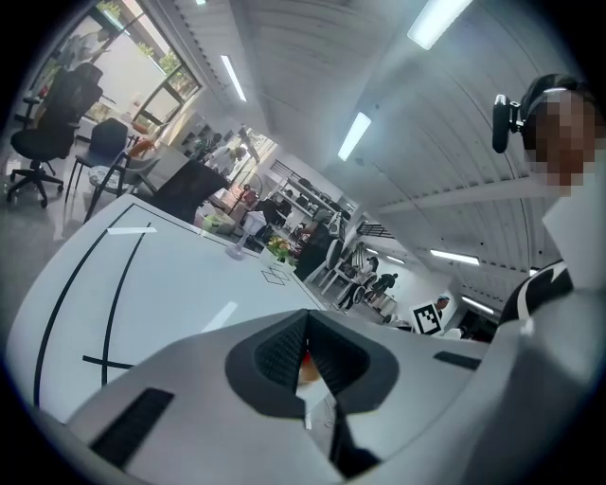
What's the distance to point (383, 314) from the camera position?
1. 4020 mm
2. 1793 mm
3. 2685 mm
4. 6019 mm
1
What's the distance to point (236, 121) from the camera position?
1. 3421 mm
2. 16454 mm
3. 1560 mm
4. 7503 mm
1
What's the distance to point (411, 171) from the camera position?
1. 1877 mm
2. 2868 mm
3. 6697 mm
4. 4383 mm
1
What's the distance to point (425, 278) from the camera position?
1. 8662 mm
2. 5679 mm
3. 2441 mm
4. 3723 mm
4
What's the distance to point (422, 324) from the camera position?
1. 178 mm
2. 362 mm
1
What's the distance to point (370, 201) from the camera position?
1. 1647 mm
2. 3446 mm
2
